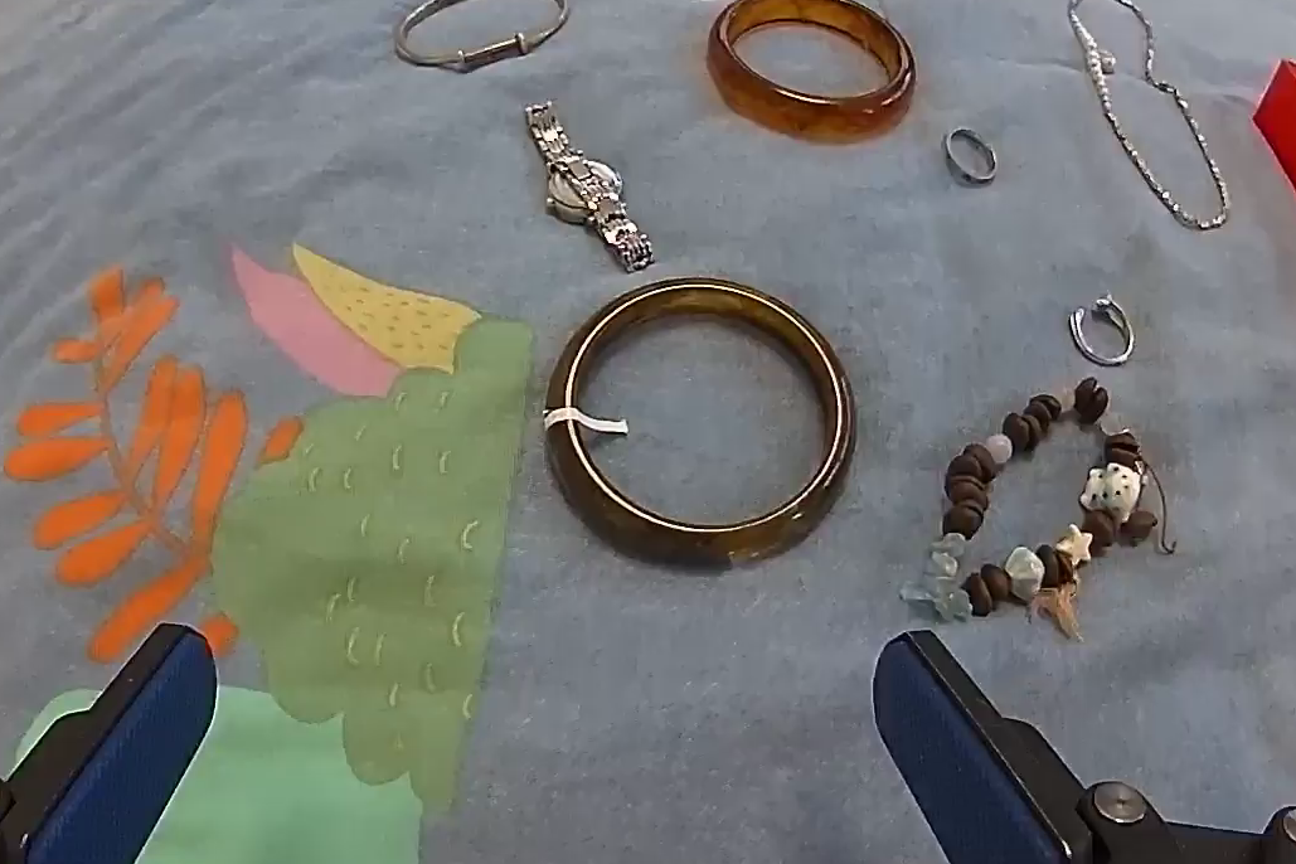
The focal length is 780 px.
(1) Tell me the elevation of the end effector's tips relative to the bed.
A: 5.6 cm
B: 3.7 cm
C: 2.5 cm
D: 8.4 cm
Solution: B
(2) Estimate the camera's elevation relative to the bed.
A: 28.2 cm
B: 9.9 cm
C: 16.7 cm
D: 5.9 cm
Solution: C
